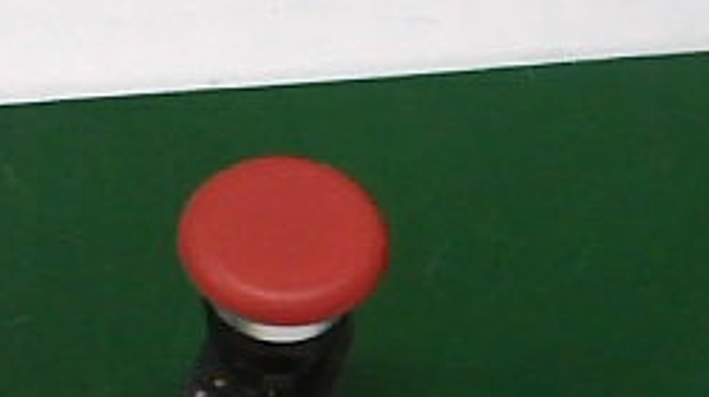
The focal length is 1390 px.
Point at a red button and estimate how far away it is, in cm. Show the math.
Pixel: (282, 236)
Opposite edges: (180, 241), (387, 241)
Size in the image = 387 − 180 = 207 px
Real size ≈ 3.7 cm
Depth = focal length × real size / size in the image = 1390 × 3.7 / 207 = 24.8 cm
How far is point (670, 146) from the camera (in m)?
0.378
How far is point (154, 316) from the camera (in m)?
0.332
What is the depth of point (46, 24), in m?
0.483
